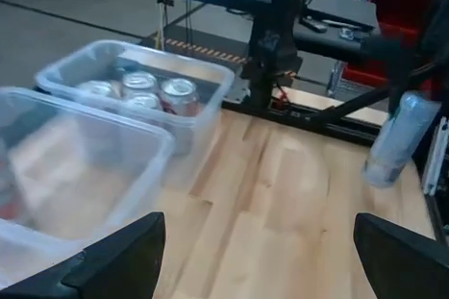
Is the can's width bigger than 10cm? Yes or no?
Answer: No.
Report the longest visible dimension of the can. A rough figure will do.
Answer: Approx. 18cm.
